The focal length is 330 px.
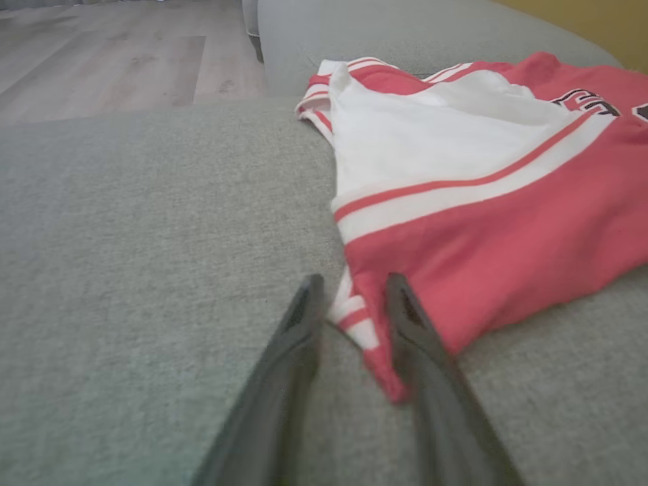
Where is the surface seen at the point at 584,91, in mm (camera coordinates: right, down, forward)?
(173, -102, 203)

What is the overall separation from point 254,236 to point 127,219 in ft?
0.167

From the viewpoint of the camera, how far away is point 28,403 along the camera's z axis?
80 millimetres

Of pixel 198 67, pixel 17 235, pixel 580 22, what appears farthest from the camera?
pixel 198 67

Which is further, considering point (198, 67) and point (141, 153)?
point (198, 67)

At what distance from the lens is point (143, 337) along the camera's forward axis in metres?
0.092

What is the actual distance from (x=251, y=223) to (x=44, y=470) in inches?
3.39

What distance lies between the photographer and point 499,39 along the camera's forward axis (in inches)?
18.42

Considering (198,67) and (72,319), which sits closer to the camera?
(72,319)

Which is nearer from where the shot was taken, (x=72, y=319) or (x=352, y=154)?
(x=72, y=319)

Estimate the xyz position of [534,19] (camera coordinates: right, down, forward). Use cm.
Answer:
(41.3, -44.2, 61.2)

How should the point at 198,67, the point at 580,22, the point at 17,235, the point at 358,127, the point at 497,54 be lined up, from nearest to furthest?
the point at 17,235
the point at 358,127
the point at 497,54
the point at 580,22
the point at 198,67

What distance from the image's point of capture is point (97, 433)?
75mm

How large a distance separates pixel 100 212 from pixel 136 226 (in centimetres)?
2.0

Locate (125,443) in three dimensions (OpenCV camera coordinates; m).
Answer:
(-0.044, 0.044, 0.073)

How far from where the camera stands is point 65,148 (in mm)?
183

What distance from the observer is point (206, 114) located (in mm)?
216

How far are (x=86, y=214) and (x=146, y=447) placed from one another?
0.323 ft

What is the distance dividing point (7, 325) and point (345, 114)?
15.8 centimetres

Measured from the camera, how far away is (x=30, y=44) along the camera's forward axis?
1.782 meters

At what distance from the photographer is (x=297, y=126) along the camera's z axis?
0.193 m

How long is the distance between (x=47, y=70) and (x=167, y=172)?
1.834 metres

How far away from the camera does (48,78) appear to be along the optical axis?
1.387 meters
